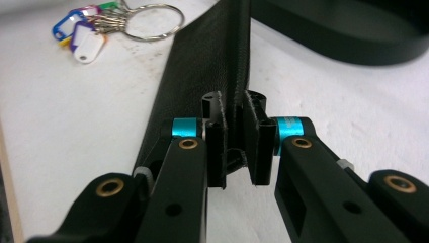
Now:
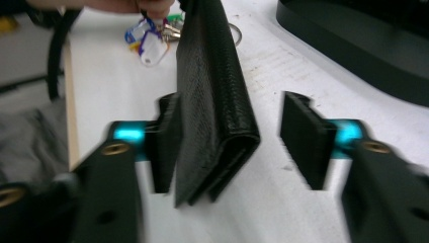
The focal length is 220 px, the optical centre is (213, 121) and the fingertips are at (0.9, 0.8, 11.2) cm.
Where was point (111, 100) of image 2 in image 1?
[45, 107]
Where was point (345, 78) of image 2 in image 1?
[290, 48]
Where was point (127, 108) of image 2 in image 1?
[64, 115]
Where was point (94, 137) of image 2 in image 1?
[30, 153]
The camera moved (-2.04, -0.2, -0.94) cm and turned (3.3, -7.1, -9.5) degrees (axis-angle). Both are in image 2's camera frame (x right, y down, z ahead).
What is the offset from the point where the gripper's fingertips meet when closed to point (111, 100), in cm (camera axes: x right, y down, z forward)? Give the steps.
Same point in image 1: (45, 107)
Lens distortion: small
Without the rotation = (45, 107) rotated by (-3.3, 7.1, 9.5) degrees = (88, 97)
Parallax in x = 88 - 111 = -23 px
Pixels from centre = 88 - 213 = -125 px
Depth = (focal length · move right - pixels from centre · move ahead) / parallax = (220 · (-2.04) - (-125) · (-0.94)) / (-23) = (-448.8 - 117.5) / (-23) = -566.3 / (-23) = 24.6 cm
Right of the camera = (x - centre x) · depth / focal length = (111 - 213) · 24.6 / 220 = -11.4 cm
Down from the camera = (y - centre y) · depth / focal length = (100 - 121) · 24.6 / 220 = -2.3 cm
Offset = (right, down, depth) - fingertips = (-11.4, -2.3, 24.6) - (0.9, 0.8, 11.2) = (-12.3, -3.1, 13.4) cm
If I closed now, would that point be between the fingertips? no
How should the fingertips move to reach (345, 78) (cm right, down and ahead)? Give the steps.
Same point in image 1: (290, 48)
Lens distortion: small
Without the rotation = (290, 48) rotated by (-3.3, 7.1, 9.5) degrees = (331, 75)
Parallax in x = 331 - 345 = -14 px
Pixels from centre = 331 - 213 = 118 px
Depth = (focal length · move right - pixels from centre · move ahead) / parallax = (220 · (-2.04) - 118 · (-0.94)) / (-14) = (-448.8 - (-110.92)) / (-14) = -337.88 / (-14) = 24.1 cm
Right of the camera ≈ 14.6 cm
Down from the camera ≈ -4.8 cm
Offset = (right, down, depth) - fingertips = (14.6, -4.8, 24.1) - (0.9, 0.8, 11.2) = (13.7, -5.6, 12.9) cm
If I closed now, would that point be between the fingertips? no
